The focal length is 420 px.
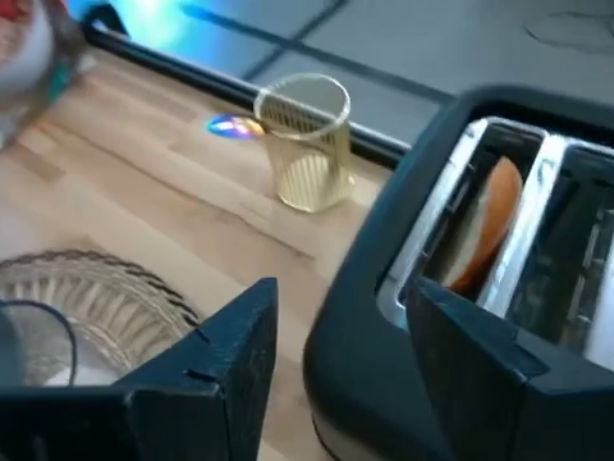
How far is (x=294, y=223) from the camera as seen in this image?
0.407m

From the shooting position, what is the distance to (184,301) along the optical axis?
14.62 inches

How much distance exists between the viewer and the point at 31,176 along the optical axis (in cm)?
48.9

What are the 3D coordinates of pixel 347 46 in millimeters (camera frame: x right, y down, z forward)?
(190, -864, 1953)

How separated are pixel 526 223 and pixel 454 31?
2.031 metres

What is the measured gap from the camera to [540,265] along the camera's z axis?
189mm

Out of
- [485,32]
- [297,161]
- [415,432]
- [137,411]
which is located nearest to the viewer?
[137,411]

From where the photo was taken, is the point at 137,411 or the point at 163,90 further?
the point at 163,90

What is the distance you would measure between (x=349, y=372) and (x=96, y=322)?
0.286 metres

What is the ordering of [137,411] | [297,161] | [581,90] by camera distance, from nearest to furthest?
[137,411] → [297,161] → [581,90]

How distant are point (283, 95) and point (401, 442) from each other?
29.8 centimetres

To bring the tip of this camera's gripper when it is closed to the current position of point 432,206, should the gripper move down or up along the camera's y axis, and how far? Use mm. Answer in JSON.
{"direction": "up", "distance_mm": 30}

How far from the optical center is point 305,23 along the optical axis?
2.104m

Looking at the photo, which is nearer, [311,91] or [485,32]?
[311,91]

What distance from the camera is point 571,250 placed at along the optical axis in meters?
0.193

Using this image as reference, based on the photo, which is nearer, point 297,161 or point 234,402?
point 234,402

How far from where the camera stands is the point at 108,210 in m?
0.444

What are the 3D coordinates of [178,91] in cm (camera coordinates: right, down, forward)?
(-16.7, -18.0, 54.3)

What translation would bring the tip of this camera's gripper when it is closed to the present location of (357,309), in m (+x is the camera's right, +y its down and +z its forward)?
(0.010, 0.016, 0.072)

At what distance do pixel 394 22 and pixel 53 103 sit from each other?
1.847m

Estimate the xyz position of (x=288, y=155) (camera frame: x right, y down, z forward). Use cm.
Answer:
(-1.5, -6.3, 35.1)

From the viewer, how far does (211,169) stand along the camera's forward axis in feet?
1.508

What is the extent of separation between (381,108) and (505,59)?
0.604 meters

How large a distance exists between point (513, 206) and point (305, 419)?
21.3 cm

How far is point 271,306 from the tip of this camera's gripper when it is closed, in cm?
2.9

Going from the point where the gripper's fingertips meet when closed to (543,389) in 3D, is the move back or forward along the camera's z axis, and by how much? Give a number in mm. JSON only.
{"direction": "back", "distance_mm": 51}

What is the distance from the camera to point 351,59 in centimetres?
189.2
